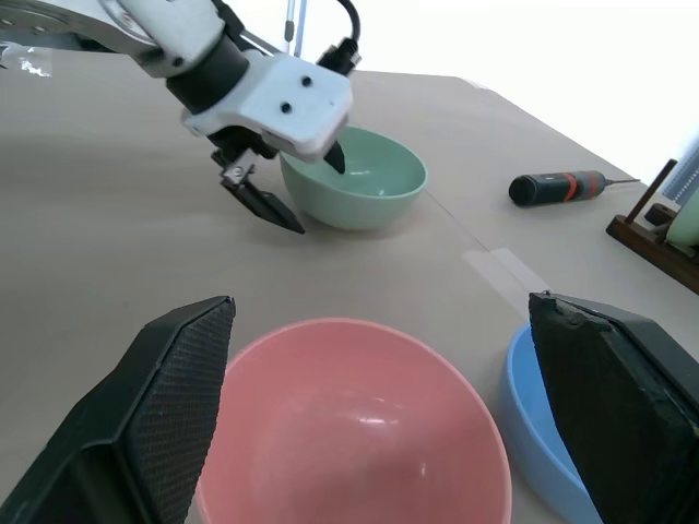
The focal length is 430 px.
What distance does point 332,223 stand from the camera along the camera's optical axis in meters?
0.348

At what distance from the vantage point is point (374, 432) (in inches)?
9.28

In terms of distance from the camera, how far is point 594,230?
1.613 feet

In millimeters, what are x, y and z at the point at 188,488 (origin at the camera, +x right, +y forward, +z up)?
(-26, 73, -39)

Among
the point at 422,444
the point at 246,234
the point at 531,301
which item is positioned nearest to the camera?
the point at 531,301

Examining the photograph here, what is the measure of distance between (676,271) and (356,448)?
412 millimetres

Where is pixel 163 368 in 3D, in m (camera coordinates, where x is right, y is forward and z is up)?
(-0.028, 0.066, -0.016)

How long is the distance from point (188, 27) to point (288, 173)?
13.3 centimetres

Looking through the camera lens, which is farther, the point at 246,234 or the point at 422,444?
the point at 246,234

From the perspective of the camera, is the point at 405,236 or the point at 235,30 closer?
the point at 235,30

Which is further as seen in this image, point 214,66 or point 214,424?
point 214,66

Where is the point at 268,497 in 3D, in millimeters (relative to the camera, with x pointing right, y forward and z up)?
(-35, 198, -109)

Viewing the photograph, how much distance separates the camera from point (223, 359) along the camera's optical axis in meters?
0.095

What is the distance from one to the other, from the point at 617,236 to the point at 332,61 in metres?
0.401

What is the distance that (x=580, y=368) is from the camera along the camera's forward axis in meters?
0.077

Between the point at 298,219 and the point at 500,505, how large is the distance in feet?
0.842

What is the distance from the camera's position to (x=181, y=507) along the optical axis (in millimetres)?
69

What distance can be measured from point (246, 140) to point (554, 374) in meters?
0.244

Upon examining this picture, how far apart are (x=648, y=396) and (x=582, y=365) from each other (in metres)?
0.015

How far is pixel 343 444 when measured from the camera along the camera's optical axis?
0.230 m

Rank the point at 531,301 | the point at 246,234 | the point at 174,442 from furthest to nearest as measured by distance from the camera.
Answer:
1. the point at 246,234
2. the point at 531,301
3. the point at 174,442

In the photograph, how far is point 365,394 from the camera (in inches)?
9.41

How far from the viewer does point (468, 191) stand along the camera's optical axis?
49.1 centimetres
